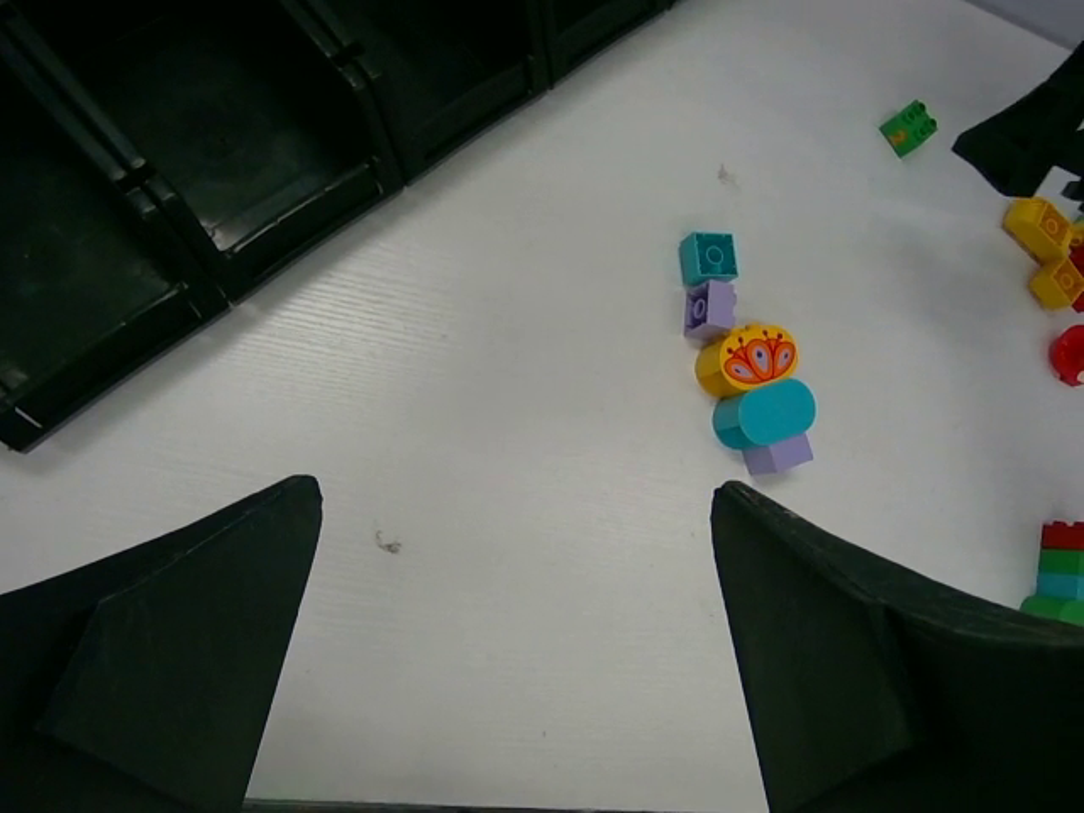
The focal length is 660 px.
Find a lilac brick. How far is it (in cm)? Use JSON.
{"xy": [713, 300], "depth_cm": 43.3}
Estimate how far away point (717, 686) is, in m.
0.428
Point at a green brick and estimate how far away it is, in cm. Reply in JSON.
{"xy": [1052, 559], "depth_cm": 52.0}
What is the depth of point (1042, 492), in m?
0.540
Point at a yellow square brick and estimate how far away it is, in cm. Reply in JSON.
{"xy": [1037, 224], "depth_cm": 55.5}
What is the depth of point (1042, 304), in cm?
57.0
